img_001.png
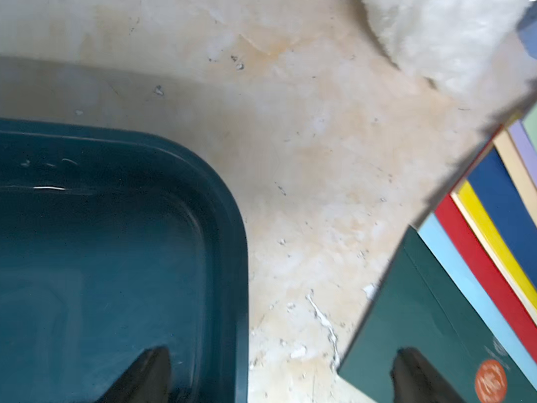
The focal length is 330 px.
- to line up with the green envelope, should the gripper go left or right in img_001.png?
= right
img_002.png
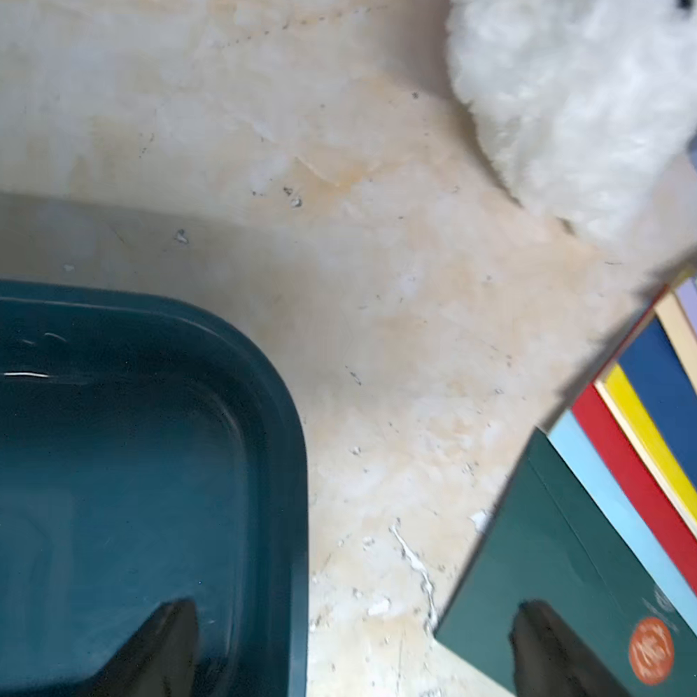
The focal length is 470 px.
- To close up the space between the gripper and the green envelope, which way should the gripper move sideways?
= right
